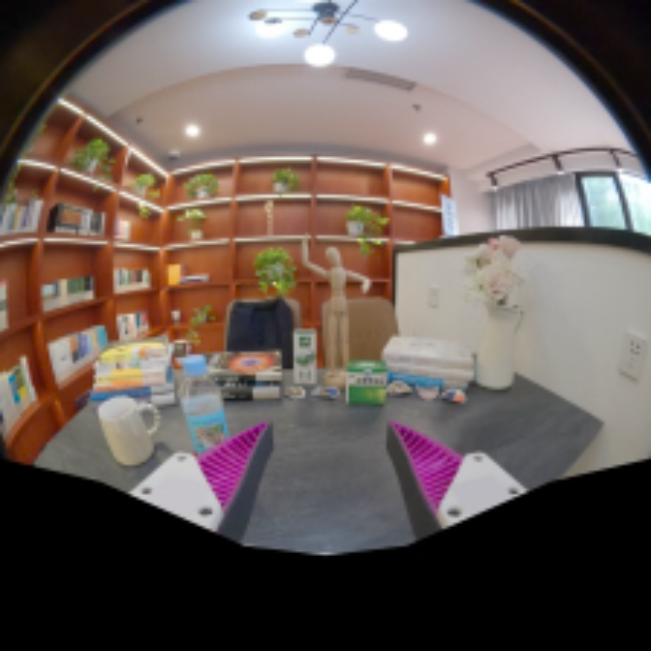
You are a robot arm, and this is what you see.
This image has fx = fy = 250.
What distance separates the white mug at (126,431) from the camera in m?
0.253 m
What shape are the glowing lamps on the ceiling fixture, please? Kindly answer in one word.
Round
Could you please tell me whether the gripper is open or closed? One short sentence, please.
The gripper is open.
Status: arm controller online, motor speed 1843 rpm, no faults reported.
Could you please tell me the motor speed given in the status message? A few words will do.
1843 rpm
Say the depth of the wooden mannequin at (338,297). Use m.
0.570 m
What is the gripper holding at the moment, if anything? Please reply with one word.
Nothing
